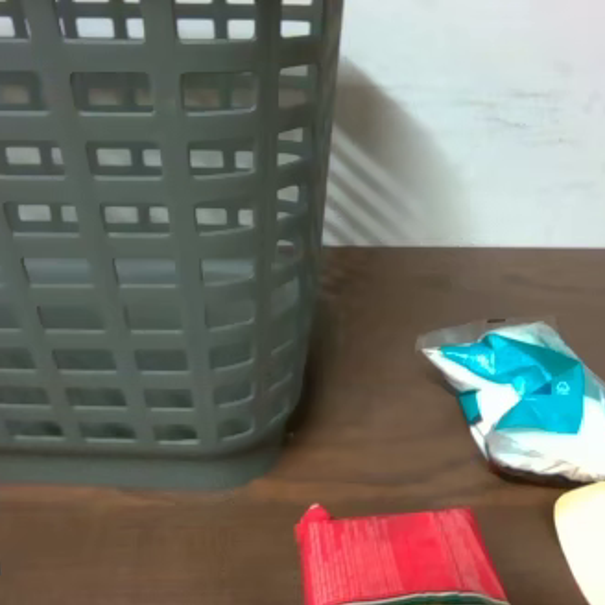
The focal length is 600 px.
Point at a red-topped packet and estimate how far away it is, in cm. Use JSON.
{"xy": [406, 589], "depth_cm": 24.3}
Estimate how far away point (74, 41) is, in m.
0.186
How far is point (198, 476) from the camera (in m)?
0.317
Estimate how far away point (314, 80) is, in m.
0.222
